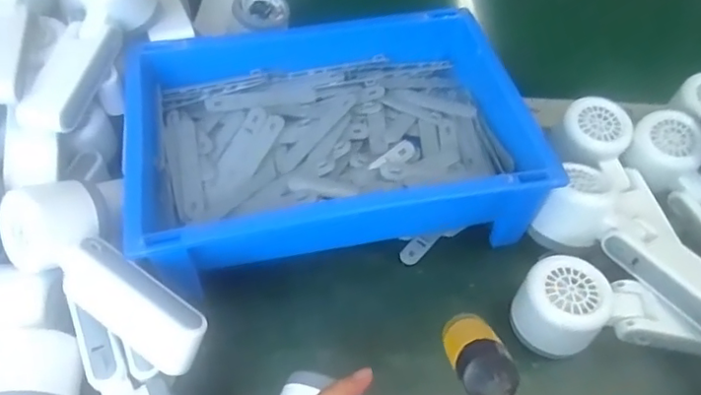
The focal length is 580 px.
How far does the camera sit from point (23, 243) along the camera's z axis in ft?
1.212

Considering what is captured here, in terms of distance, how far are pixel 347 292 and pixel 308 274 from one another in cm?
3.4

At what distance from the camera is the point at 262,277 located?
0.447 metres

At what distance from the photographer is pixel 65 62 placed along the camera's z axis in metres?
0.447

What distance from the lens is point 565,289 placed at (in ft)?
1.293

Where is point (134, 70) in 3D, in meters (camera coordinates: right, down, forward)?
(-0.176, -0.104, 0.463)

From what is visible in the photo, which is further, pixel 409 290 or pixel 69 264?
pixel 409 290

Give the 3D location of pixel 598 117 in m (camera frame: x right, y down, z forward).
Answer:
(0.205, -0.066, 0.488)

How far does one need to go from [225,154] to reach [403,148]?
14.2 centimetres

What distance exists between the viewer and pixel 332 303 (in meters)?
0.437

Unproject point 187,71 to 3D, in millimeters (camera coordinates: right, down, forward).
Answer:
(-140, -108, 490)

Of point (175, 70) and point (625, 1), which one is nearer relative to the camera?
point (175, 70)

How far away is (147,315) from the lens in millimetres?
353

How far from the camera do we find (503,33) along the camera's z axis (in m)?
1.515

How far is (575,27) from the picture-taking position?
1.339 metres

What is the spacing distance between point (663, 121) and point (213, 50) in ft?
1.244

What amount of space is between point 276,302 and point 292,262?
3.5 centimetres

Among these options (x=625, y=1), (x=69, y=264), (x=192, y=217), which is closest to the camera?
(x=69, y=264)

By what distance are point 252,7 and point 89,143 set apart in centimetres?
21.7

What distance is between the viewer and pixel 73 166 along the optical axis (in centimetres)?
46.2

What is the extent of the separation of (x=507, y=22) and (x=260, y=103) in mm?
1158

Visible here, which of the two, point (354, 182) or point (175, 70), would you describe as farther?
point (175, 70)

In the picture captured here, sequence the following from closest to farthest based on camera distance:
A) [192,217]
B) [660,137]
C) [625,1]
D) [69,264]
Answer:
1. [69,264]
2. [192,217]
3. [660,137]
4. [625,1]
